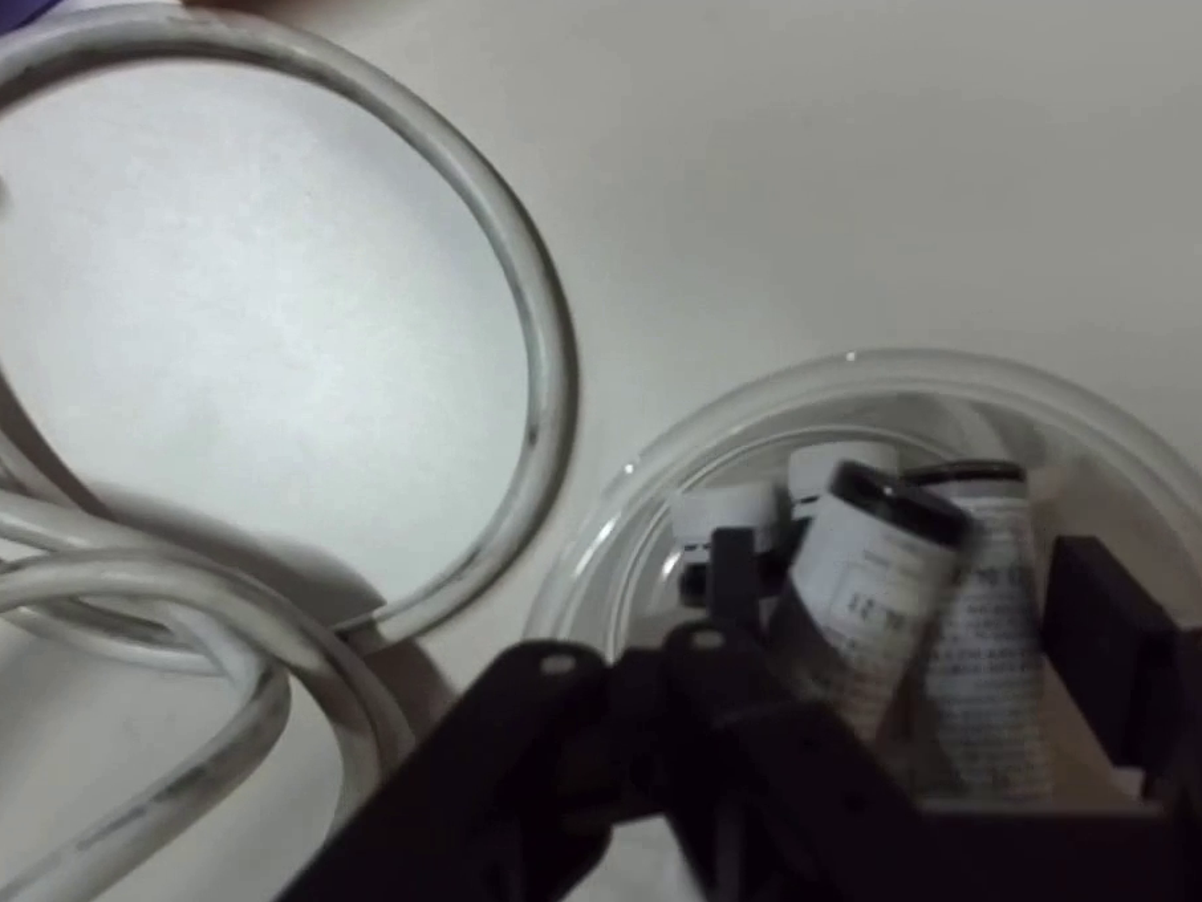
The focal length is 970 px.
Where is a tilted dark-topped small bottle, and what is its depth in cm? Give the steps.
Pixel: (867, 590)
Opposite edges: (790, 562), (928, 629)
Size in the image = sqrt((928 - 790)^2 + (629 - 562)^2) = 153 px
Physical size: about 2.5 cm
Depth = focal length * physical size / size in the image = 970 * 2.5 / 153 = 15.8 cm
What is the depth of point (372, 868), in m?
0.084
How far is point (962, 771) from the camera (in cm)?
16.3
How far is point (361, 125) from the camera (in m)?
0.203
